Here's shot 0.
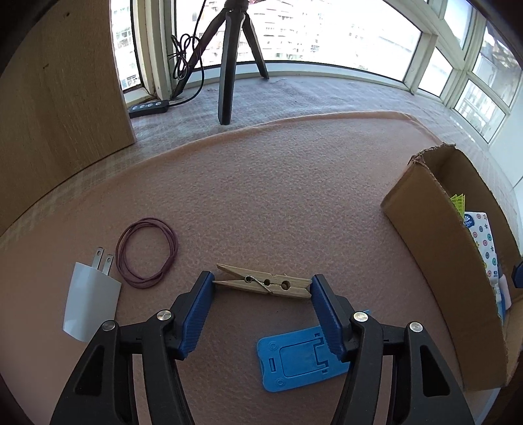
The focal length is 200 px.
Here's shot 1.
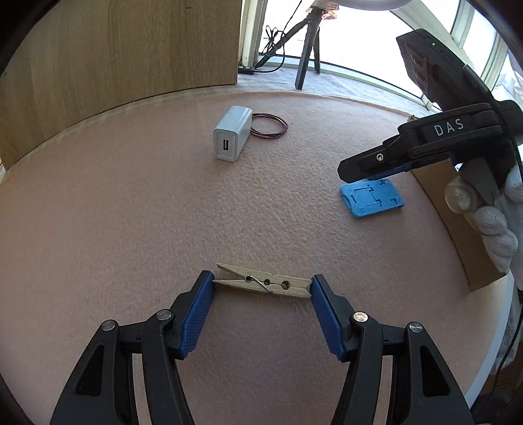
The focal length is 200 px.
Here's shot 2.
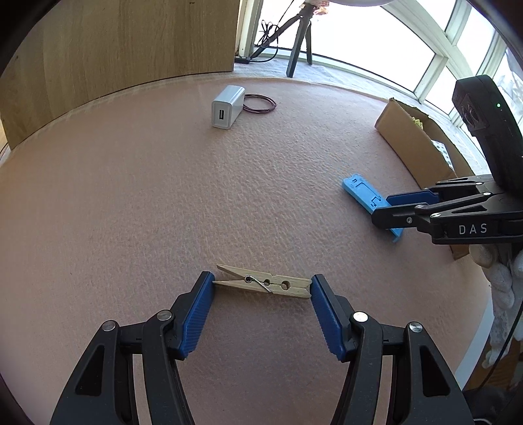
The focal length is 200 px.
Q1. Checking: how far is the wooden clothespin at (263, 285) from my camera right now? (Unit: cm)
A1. 11.5cm.

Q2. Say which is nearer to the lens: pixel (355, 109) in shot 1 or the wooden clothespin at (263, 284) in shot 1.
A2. The wooden clothespin at (263, 284) in shot 1.

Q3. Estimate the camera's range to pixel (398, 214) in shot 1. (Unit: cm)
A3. 18.1cm.

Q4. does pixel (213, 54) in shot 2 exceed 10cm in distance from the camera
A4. Yes.

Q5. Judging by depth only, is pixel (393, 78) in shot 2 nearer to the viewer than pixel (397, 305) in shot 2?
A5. No.

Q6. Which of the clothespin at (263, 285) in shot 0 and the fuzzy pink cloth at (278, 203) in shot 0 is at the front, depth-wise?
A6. The clothespin.

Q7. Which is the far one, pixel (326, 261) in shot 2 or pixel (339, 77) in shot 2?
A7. Pixel (339, 77) in shot 2.

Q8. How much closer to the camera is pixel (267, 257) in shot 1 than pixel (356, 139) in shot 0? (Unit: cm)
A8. 8.8cm.

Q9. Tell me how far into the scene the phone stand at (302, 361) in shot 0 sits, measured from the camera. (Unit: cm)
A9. 9.7cm.

